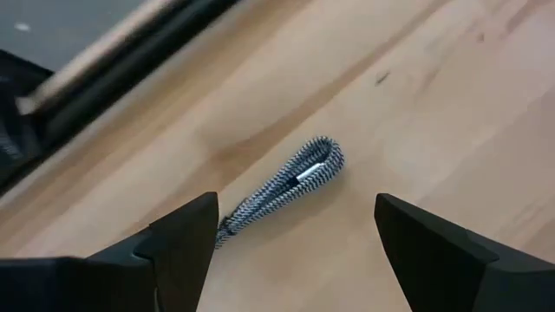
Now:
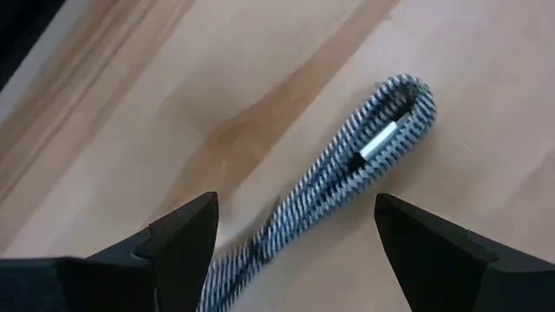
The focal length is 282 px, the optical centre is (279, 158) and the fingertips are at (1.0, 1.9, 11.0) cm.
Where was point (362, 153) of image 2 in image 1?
[297, 177]
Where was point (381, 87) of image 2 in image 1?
[310, 141]
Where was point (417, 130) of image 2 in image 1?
[330, 168]
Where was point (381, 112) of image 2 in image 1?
[312, 155]
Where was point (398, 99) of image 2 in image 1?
[322, 149]
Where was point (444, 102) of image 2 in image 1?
[357, 155]
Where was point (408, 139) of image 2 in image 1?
[324, 173]
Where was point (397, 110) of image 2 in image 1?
[321, 155]
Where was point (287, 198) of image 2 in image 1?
[249, 198]
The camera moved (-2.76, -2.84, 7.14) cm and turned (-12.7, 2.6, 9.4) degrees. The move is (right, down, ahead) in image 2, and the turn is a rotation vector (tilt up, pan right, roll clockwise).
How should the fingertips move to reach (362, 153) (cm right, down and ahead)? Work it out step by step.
Match in image 1: (297, 177)
Lens distortion: small
Without the rotation = (297, 177) rotated by (12.7, -2.6, -9.4) degrees = (282, 112)
Disparity in x = 282 - 362 = -80 px
Pixels from centre = 282 - 279 = 3 px
Depth = (focal length * move right - pixels from centre * move ahead) / disparity = (282 * (-2.76) - 3 * 7.14) / (-80) = (-778.32 - 21.42) / (-80) = -799.74 / (-80) = 10.0 cm
Right of the camera = (x - centre x) * depth / focal length = (362 - 279) * 10.0 / 282 = 2.9 cm
Down from the camera = (y - centre y) * depth / focal length = (153 - 158) * 10.0 / 282 = -0.2 cm
Offset = (right, down, depth) - fingertips = (2.9, -0.2, 10.0) - (1.0, 1.9, 11.0) = (1.9, -2.1, -1.0) cm
Between the fingers? no
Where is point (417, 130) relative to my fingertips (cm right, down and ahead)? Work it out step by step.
Match in image 1: (330, 168)
Lens distortion: small
Without the rotation = (330, 168) rotated by (12.7, -2.6, -9.4) degrees = (314, 98)
Disparity in x = 314 - 417 = -103 px
Pixels from centre = 314 - 279 = 35 px
Depth = (focal length * move right - pixels from centre * move ahead) / disparity = (282 * (-2.76) - 35 * 7.14) / (-103) = (-778.32 - 249.9) / (-103) = -1028.22 / (-103) = 10.0 cm
Right of the camera = (x - centre x) * depth / focal length = (417 - 279) * 10.0 / 282 = 4.9 cm
Down from the camera = (y - centre y) * depth / focal length = (130 - 158) * 10.0 / 282 = -1.0 cm
Offset = (right, down, depth) - fingertips = (4.9, -1.0, 10.0) - (1.0, 1.9, 11.0) = (3.9, -2.9, -1.0) cm
Between the fingers? no
